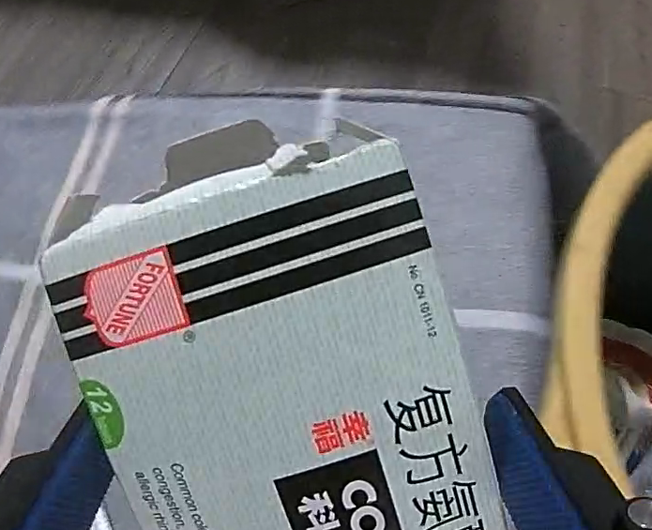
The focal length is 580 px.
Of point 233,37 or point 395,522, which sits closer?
point 395,522

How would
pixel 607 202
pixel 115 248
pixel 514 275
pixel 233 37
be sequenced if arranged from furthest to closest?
pixel 233 37 > pixel 514 275 > pixel 607 202 > pixel 115 248

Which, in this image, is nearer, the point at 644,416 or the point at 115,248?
the point at 115,248

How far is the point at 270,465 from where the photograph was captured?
0.099 m

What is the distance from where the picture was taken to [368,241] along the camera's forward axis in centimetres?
10.0

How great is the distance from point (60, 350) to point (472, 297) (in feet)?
0.620

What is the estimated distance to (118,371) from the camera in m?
0.096

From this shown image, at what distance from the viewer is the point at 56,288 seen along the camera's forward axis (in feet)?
0.312

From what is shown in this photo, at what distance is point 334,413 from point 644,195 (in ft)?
0.677

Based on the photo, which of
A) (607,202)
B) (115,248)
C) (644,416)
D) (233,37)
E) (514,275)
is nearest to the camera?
(115,248)

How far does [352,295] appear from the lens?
0.099 m

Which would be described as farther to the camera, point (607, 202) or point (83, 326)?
point (607, 202)

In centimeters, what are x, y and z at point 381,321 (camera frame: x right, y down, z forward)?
(1.0, 1.0, 10.0)

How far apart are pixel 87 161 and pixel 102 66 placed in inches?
17.14

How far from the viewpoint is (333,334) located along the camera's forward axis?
0.324 feet

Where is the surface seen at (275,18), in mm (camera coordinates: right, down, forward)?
(-60, -299, 655)

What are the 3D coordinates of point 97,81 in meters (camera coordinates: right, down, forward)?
(-0.280, -0.226, 0.645)

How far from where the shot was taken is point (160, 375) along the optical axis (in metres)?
0.096

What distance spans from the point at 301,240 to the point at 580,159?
1.058ft

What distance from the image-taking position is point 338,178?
0.325ft

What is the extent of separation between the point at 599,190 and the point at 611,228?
0.68 inches

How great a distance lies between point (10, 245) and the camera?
10.99 inches
